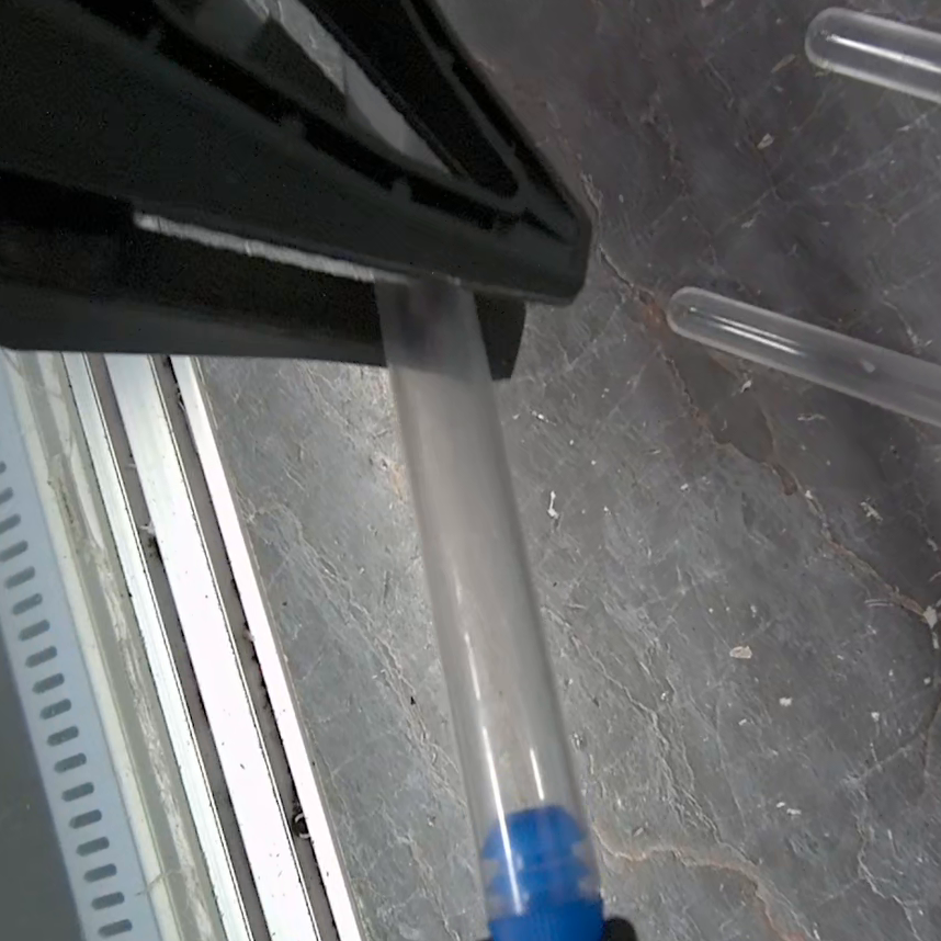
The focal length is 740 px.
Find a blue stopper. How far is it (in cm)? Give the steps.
Pixel: (543, 915)
Endpoints: (489, 921), (601, 902)
Apparent size = sqrt((601 - 489)**2 + (921 - 902)**2) = 114 px
Real size ~ 1.3 cm
Distance from the camera = focal length * real size / apparent size = 740 * 1.3 / 114 = 8.4 cm
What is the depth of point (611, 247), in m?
0.240
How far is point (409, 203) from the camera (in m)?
0.098
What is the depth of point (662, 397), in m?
0.236
